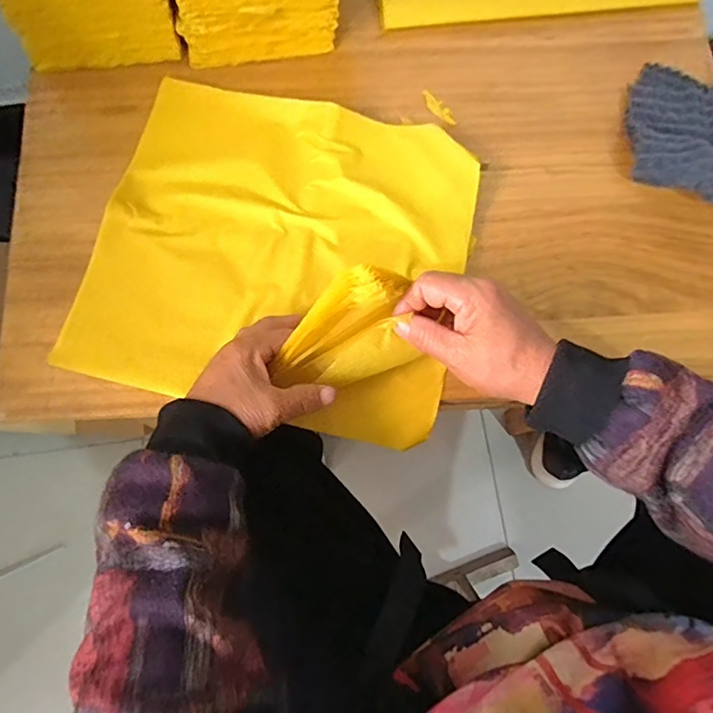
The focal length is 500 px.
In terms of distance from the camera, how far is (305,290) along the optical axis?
1.436 ft

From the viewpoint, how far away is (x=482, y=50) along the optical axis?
0.528 meters

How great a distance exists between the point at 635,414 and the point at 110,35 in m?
0.542

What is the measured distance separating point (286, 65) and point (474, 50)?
7.33 inches

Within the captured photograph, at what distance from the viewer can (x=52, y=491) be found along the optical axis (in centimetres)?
83.4

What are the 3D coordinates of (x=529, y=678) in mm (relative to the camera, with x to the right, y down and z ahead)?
(90, 169, 251)

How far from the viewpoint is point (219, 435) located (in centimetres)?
31.9

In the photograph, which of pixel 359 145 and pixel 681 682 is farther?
pixel 359 145

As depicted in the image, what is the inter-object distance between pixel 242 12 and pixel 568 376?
425 millimetres

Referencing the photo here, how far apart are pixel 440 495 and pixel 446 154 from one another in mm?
584

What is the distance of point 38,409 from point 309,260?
0.852 ft

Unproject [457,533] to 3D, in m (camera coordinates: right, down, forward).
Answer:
(0.172, 0.307, 0.839)

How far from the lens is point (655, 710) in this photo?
0.227m

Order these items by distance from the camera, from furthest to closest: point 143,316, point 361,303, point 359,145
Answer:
point 359,145 → point 143,316 → point 361,303

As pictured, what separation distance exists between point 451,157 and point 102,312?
332 mm

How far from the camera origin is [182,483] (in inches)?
11.21

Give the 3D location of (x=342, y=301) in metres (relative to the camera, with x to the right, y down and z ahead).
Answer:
(-0.010, -0.035, 0.338)

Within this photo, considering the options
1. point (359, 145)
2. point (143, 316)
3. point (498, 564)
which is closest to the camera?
point (143, 316)

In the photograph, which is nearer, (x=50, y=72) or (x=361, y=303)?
(x=361, y=303)

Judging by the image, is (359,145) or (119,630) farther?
(359,145)

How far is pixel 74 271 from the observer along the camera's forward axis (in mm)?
441

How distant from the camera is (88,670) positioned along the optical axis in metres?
0.233

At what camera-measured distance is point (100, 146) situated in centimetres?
47.6
